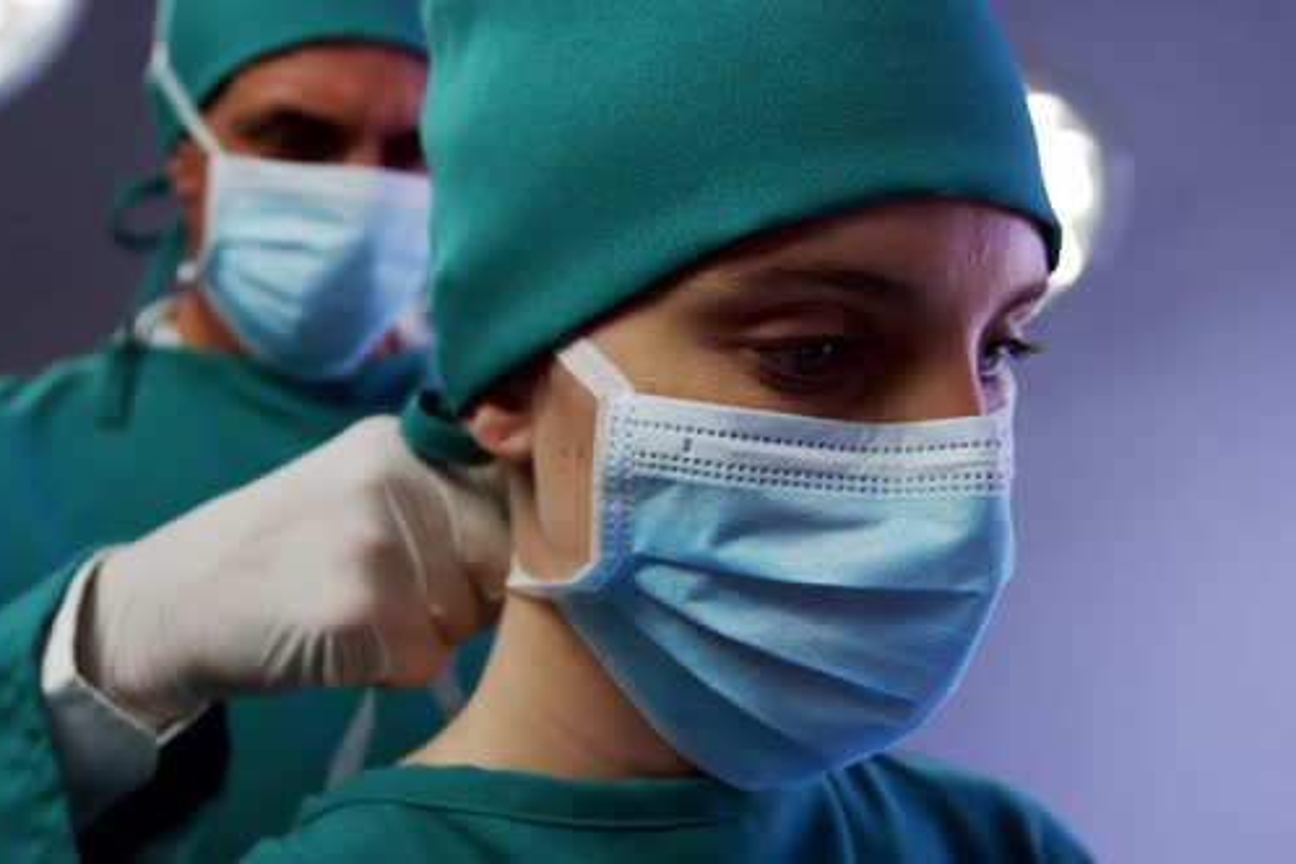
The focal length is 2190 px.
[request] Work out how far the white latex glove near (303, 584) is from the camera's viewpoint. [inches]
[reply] 27.7 inches.
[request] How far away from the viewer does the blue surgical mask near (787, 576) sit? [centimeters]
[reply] 60.6 centimeters.
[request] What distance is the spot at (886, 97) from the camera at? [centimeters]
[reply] 60.0 centimeters.
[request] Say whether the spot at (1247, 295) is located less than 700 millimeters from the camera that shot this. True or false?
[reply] False.
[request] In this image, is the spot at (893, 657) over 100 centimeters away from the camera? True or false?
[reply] False.
